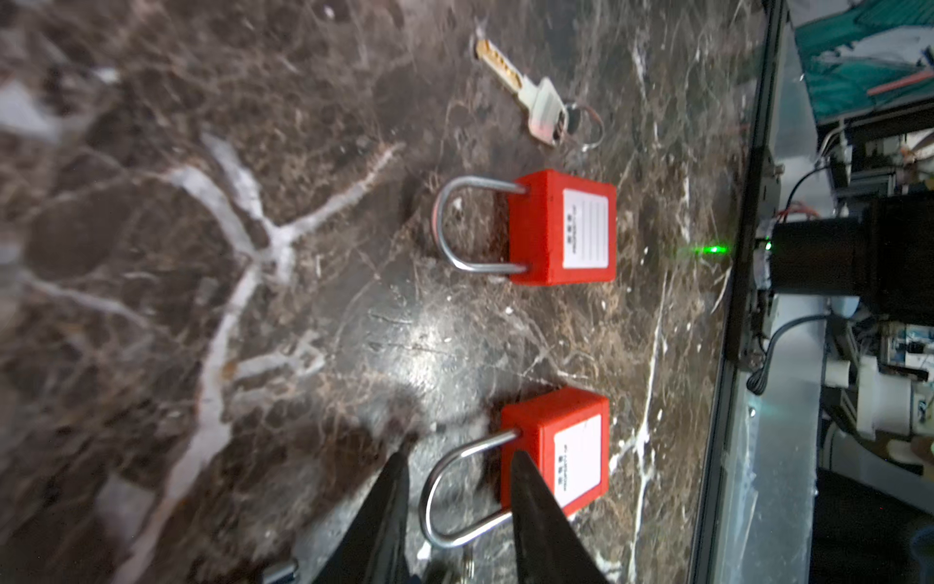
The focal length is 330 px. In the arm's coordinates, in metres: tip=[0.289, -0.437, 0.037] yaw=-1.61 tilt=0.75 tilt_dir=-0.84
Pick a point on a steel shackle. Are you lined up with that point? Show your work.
Steel shackle: at (427, 505)
Spot straight below the gripper: (422, 446)
Gap right in the picture ≈ -0.001 m
Gap up in the picture ≈ -0.015 m
Picture right, in the arm's axes = (cos(yaw), sin(yaw)) = (cos(-1.61), sin(-1.61)) = (-0.039, -0.999)
Picture up, in the arm's axes = (-sin(yaw), cos(yaw)) = (0.999, -0.039)
Move = gap right × picture right + gap up × picture up = -0.001 × (-0.039, -0.999) + (-0.015) × (0.999, -0.039) = (-0.015, 0.002) m
Goal = tip + move = (0.289, -0.437) + (-0.015, 0.002) = (0.274, -0.435) m
Length of the move = √((-0.015)² + 0.002²) = 0.015 m
Lined up (within 0.02 m)? 0.015 < 0.02, so yes
